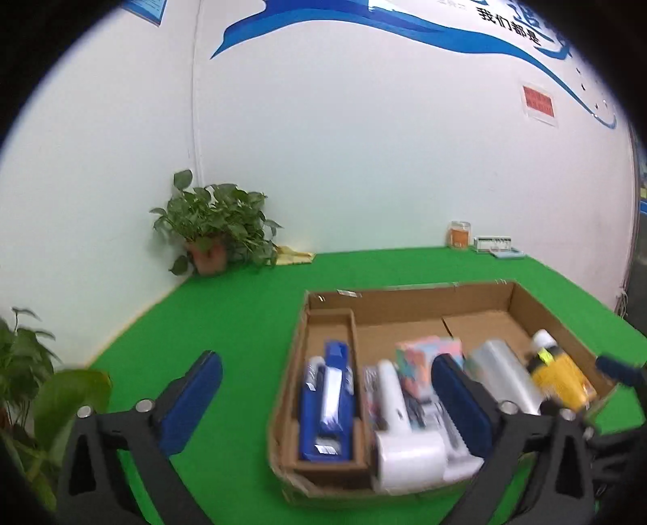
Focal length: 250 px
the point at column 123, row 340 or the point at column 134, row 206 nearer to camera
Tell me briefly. The point at column 123, row 340 is in front.
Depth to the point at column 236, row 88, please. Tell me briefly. Around 71.9cm.
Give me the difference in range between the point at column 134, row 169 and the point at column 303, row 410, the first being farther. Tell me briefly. By about 33.4cm.
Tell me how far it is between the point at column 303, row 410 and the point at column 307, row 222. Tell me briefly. Just about 74.7cm.
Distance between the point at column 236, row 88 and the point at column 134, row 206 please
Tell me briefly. Just about 57.2cm.
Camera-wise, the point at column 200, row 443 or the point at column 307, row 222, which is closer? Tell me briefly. Pretty sure it's the point at column 200, row 443.
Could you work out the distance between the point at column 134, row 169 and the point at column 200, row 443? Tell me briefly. About 74.1cm apart.
